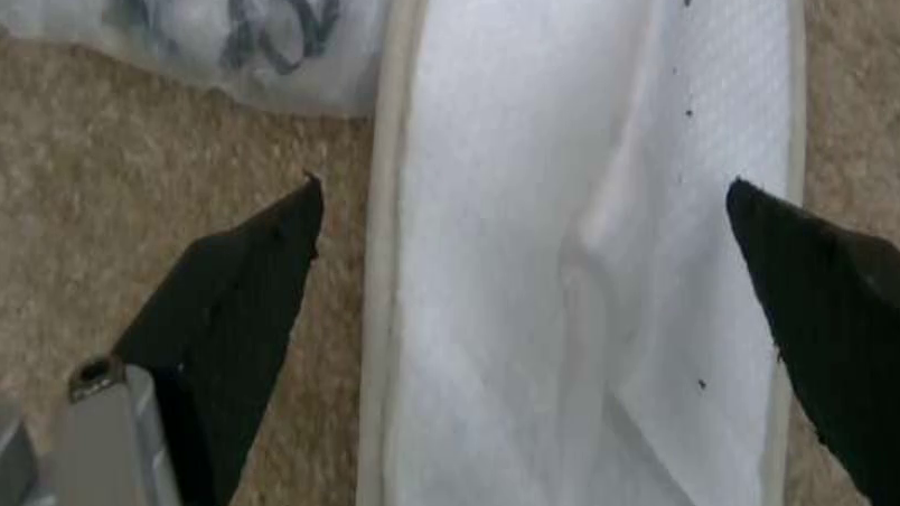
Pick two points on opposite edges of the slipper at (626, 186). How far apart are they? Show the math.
Physical size ~ 11.0 cm
Endpoints: (371, 176), (802, 193)
Apparent size = sqrt((802 - 371)**2 + (193 - 176)**2) = 431 px
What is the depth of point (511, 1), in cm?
12.6
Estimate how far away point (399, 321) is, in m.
0.11
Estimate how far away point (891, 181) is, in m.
0.15
